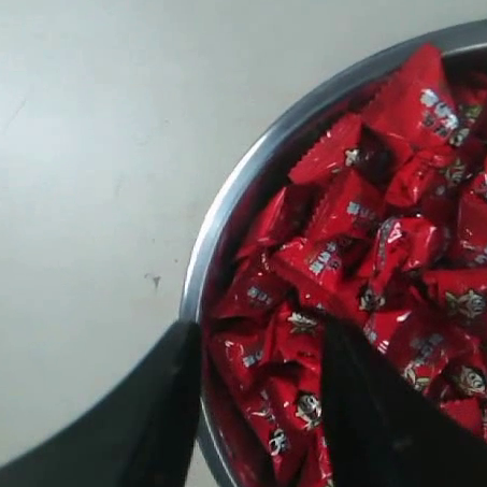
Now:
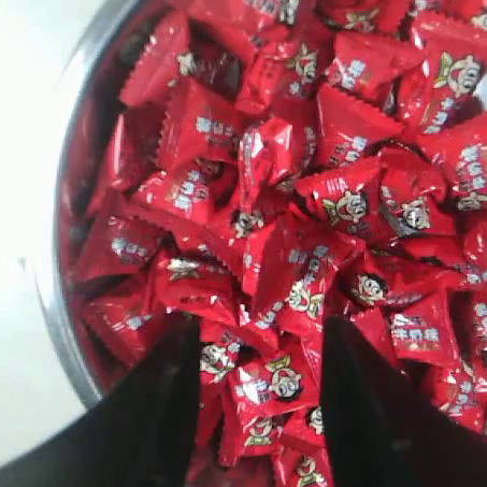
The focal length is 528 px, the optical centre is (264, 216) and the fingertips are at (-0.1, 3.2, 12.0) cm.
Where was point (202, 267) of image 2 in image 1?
[319, 326]
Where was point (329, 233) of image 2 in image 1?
[446, 324]
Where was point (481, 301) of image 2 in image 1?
out of view
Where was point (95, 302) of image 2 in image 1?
[219, 335]
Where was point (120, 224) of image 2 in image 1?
[259, 275]
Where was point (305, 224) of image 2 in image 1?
[425, 311]
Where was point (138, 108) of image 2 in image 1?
[301, 185]
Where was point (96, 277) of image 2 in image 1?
[228, 317]
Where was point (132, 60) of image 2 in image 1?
[307, 147]
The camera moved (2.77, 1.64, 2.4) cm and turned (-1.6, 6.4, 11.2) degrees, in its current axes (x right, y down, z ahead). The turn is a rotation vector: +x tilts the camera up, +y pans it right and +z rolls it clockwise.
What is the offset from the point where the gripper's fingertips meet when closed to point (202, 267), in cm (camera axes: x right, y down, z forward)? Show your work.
Same point in image 1: (319, 326)
Lens distortion: small
With the camera's turn undone = (319, 326) rotated by (1.6, -6.4, -11.2) degrees = (279, 303)
Shift in x = 279 − 202 = 77 px
Pixels from centre = 279 − 264 = 15 px
Depth = (focal length × move right − pixels from centre × move ahead) / shift = (528 × 2.77 − 15 × 2.4) / 77 = (1462.56 − 36) / 77 = 1426.56 / 77 = 18.5 cm
Right of the camera = (x − centre x) × depth / focal length = (202 − 264) × 18.5 / 528 = -2.2 cm
Down from the camera = (y − centre y) × depth / focal length = (267 − 216) × 18.5 / 528 = 1.8 cm
From the fingertips = (right, down, depth) − fingertips = (-2.2, 1.8, 18.5) − (-0.1, 3.2, 12.0) = (-2.1, -1.4, 6.5) cm
Between the fingers? no
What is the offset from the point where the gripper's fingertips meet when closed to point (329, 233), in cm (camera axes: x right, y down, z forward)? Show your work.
Same point in image 1: (446, 324)
Lens distortion: small
With the camera's turn undone = (446, 324) rotated by (1.6, -6.4, -11.2) degrees = (397, 275)
Shift in x = 397 − 329 = 68 px
Pixels from centre = 397 − 264 = 133 px
Depth = (focal length × move right − pixels from centre × move ahead) / shift = (528 × 2.77 − 133 × 2.4) / 68 = (1462.56 − 319.2) / 68 = 1143.36 / 68 = 16.8 cm
Right of the camera = (x − centre x) × depth / focal length = (329 − 264) × 16.8 / 528 = 2.1 cm
Down from the camera = (y − centre y) × depth / focal length = (233 − 216) × 16.8 / 528 = 0.5 cm
From the fingertips = (right, down, depth) − fingertips = (2.1, 0.5, 16.8) − (-0.1, 3.2, 12.0) = (2.2, -2.7, 4.8) cm
Between the fingers? no
